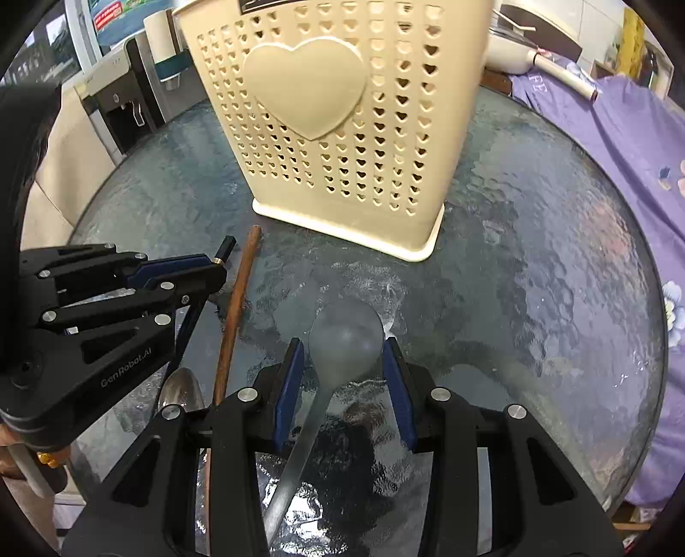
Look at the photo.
> What is the distance between the camera and the surface at x=350, y=59?
approximately 7.0 centimetres
> Depth comparison between the surface at x=147, y=238 and the surface at x=529, y=354: which is farther?
the surface at x=147, y=238
> The surface at x=244, y=204 is less than 50 centimetres from camera, true?
yep
> What distance separates the surface at x=371, y=159 from the surface at x=350, y=59?
approximately 4.8 centimetres
> When you look at this photo, can you tell me which of the two, the surface at x=389, y=340 or the surface at x=375, y=252, is positioned farther away from the camera that took it?
the surface at x=375, y=252
> How far into the scene is the surface at x=371, y=159, counting from the camera?
approximately 11.0 centimetres
